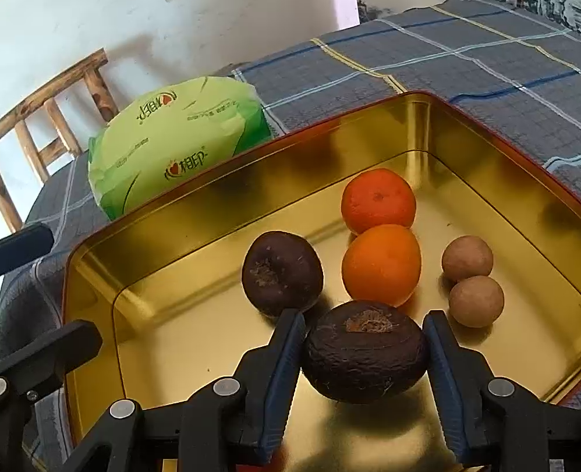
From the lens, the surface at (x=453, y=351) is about 8.9 cm away.
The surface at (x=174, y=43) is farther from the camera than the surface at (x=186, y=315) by 59.9 cm.
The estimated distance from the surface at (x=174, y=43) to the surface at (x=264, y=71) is 58.4 cm.
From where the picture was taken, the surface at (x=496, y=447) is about 5.8 cm away.
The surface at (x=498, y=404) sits 6.5 cm from the camera.
